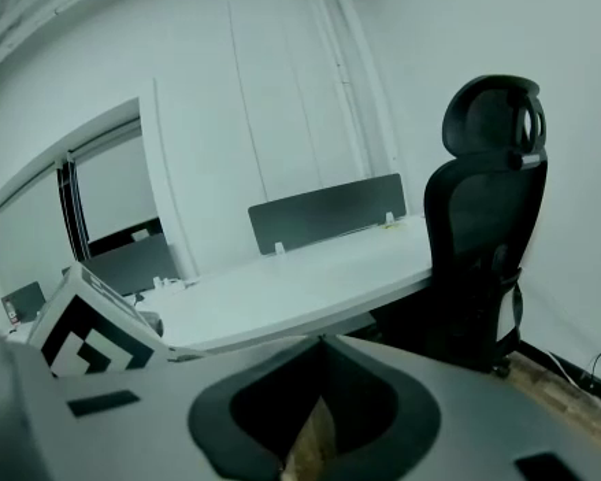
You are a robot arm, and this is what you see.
- measured depth of the black office chair @ 486,247 (inches): 16.9
- farthest of pixel 252,233 and pixel 155,298: pixel 252,233
- closest to lens, pixel 440,54 or pixel 494,176: pixel 494,176
- camera depth of pixel 288,88 (inches): 38.4
- pixel 437,71 z distance from camera (inches): 28.5
- depth to pixel 134,263 (inches): 36.2
- pixel 134,263 to the black office chair @ 486,247 straight line (inches): 55.9
- real distance pixel 437,71 to pixel 494,176 (inches): 34.2
